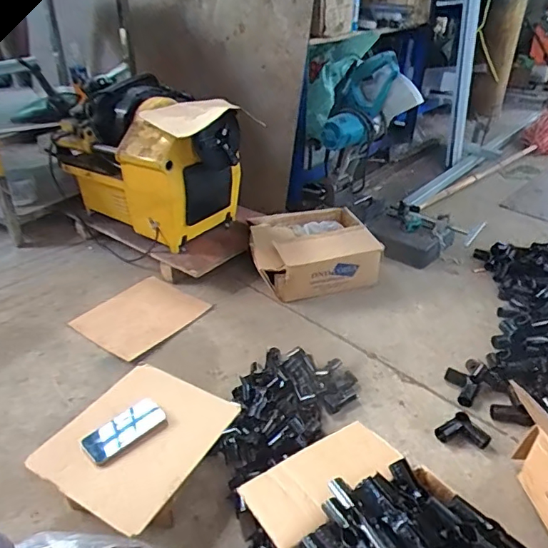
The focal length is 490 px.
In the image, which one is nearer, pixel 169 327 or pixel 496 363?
pixel 496 363

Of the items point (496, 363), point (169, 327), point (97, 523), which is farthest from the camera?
point (169, 327)

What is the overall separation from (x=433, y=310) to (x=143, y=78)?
1.138 m

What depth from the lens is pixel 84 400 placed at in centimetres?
112.2

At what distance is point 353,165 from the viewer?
179.9 cm

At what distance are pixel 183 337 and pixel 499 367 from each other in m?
0.790

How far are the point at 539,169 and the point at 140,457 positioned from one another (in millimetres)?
2482

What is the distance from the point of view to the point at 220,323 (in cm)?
135.2

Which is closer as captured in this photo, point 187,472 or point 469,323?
point 187,472

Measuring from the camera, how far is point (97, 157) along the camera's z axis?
1615 mm

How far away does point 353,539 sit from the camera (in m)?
0.681

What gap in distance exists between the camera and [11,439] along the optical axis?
3.435 feet

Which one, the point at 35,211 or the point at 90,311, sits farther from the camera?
the point at 35,211

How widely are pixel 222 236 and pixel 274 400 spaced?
690mm

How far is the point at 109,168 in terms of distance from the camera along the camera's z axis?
5.247 feet

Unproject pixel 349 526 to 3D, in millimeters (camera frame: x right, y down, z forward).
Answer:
(107, 358, 694)

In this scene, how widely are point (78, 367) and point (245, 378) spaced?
1.423 feet

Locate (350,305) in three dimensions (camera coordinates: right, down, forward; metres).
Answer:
(0.221, 0.091, 1.413)

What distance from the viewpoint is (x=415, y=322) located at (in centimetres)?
135.1

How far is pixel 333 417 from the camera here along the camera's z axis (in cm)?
107.1

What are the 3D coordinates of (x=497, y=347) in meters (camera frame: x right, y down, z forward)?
(0.564, 0.184, 1.237)

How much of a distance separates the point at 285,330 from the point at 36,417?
0.624m

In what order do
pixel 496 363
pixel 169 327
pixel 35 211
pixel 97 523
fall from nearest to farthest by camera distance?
pixel 97 523
pixel 496 363
pixel 169 327
pixel 35 211
